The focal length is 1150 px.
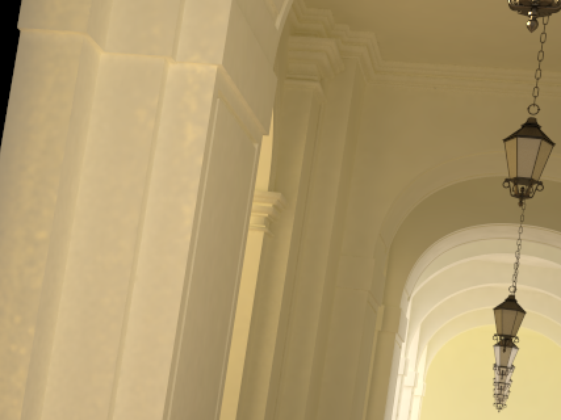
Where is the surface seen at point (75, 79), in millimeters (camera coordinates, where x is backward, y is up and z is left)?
(-6676, 741, 1178)

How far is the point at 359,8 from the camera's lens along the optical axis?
13.9m

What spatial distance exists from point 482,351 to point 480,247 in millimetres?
16927

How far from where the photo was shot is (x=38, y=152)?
21.7ft

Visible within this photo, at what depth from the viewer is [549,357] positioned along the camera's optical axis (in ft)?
133

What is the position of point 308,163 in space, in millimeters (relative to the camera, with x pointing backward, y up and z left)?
(-14158, 546, -325)

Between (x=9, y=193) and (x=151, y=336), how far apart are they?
1160mm

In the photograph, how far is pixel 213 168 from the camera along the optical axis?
7105mm

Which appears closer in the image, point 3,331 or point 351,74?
point 3,331

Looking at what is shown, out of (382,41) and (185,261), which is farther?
(382,41)

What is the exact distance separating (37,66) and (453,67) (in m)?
9.42

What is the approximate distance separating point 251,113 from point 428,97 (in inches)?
316

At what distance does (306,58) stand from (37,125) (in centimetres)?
765

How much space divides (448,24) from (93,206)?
8.15 m

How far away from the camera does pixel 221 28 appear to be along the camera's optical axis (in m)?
6.98

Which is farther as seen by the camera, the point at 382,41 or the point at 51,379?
the point at 382,41

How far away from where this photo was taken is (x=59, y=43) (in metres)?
6.74

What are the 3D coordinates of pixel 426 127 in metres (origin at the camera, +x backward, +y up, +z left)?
(-15.47, 1.05, -1.90)

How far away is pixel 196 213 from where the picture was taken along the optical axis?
6.83m

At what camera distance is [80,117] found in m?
6.79

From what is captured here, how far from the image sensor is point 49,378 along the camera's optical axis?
6.62 m
